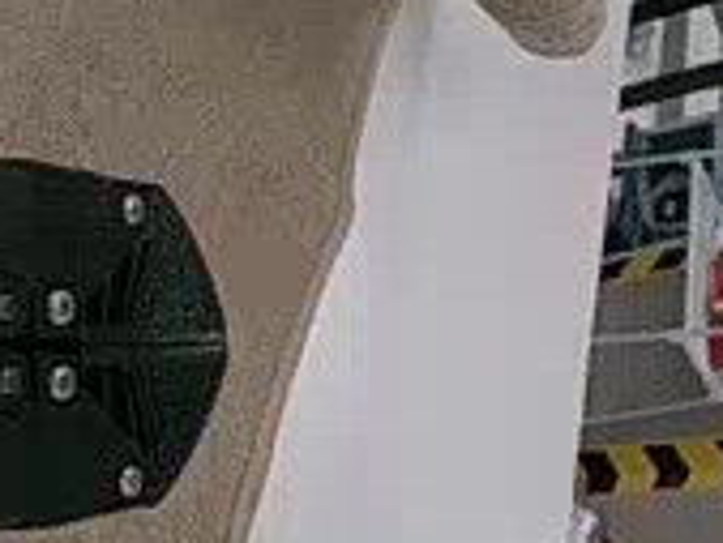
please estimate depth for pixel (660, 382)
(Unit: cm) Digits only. 231.8
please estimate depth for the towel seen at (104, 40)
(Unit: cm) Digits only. 30.3
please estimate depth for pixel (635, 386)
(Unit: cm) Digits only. 235.6
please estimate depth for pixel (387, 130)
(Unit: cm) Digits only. 44.8
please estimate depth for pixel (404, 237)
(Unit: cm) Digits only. 44.2
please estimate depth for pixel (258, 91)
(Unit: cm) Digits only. 35.5
